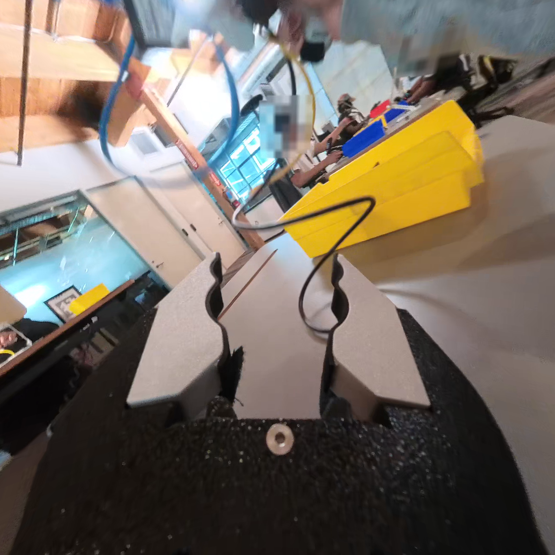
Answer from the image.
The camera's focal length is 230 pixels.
Can you see whether the surface at (444, 395) or the grey counter at (450, 300) is farther from the camera? The grey counter at (450, 300), I'd say.
Depth estimate for the surface at (99, 301), please. Answer in inches. Roughly 54.8 in.
Which would the camera see as farther away: the yellow bin at (390, 195) or the surface at (252, 391)? The yellow bin at (390, 195) is farther.
what depth is the surface at (0, 101) at
Answer in inches. It's roughly 109.4 in from the lens.
